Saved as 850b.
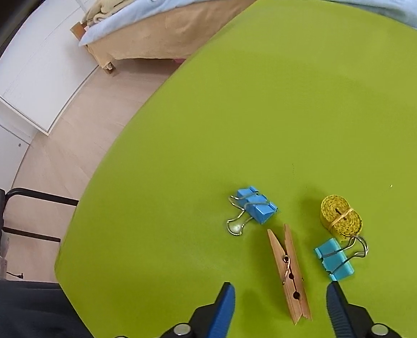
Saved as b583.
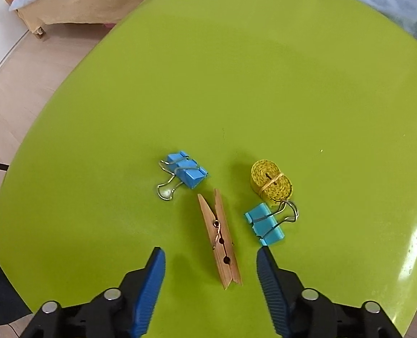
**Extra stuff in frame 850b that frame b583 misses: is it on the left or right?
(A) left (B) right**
A

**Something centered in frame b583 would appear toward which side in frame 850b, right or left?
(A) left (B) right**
B

